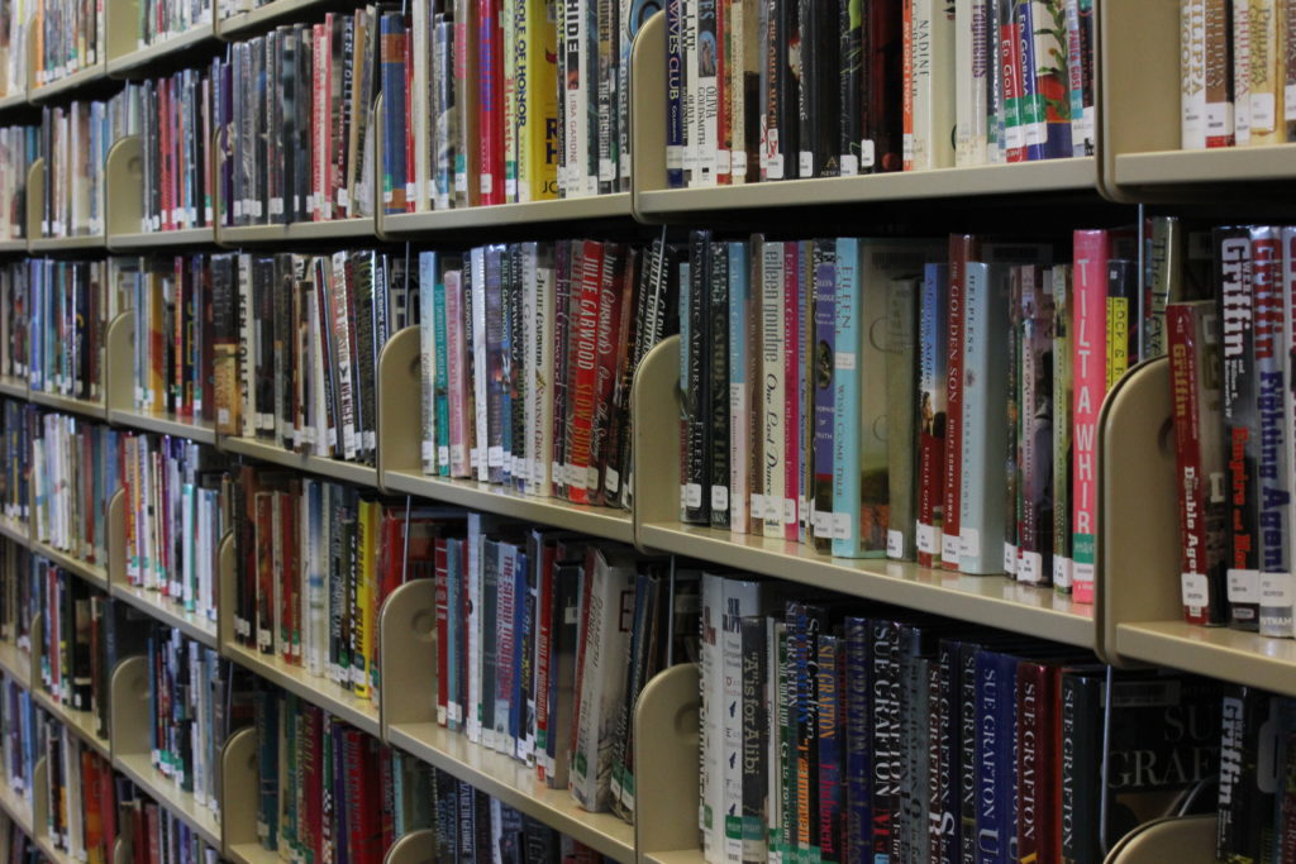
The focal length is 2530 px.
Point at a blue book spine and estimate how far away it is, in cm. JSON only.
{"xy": [846, 402], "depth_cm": 181.3}
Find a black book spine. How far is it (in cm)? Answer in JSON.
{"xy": [696, 383], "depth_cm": 198.0}
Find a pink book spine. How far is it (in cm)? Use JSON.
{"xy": [1086, 399], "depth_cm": 161.5}
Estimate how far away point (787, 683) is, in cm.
189.1
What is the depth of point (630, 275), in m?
2.096
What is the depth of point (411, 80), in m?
2.470
